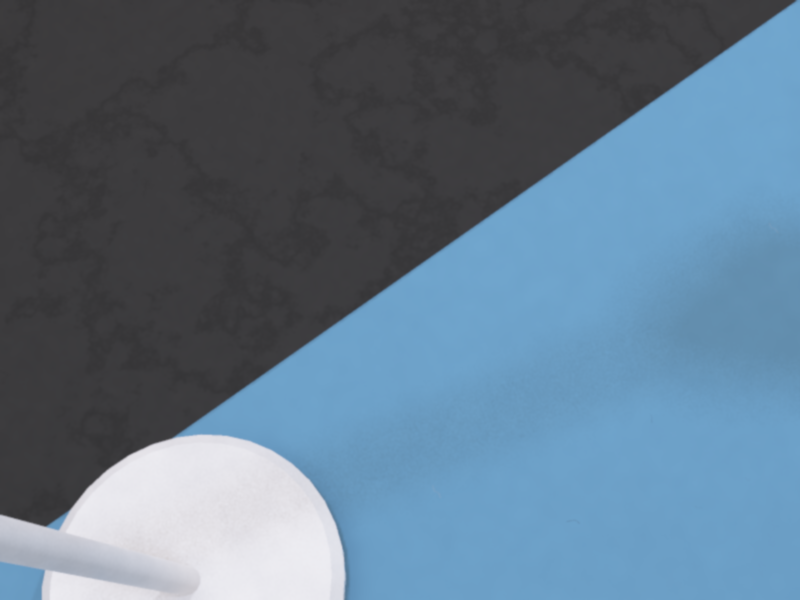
How far does the camera sit from the surface at (169, 578)? Answer in a sentence. In camera coordinates, the surface at (169, 578) has a depth of 36.1 cm.
Can you tell how far the surface at (57, 204) is from the camera? Answer in a sentence. The camera sees the surface at (57, 204) at a depth of 145.9 cm.
how far is the surface at (130, 544) from the surface at (51, 582) in real life
Answer in a sentence. Between the surface at (51, 582) and the surface at (130, 544), the distance is 3.4 cm.
Please report the distance between the lens and the surface at (535, 301). Answer in a sentence. From where the picture was taken, the surface at (535, 301) is about 46.1 cm away.
At what distance from the camera does the surface at (312, 583) appear? Answer in a sentence. Judging by eye, the surface at (312, 583) is 38.9 cm from the camera.
If I'm looking through this camera, how far away is the surface at (130, 544)? Answer in a sentence. The surface at (130, 544) lies at roughly 39.6 cm from the camera.
The surface at (162, 436) vs the surface at (51, 582): is the first one farther from the camera? Yes.
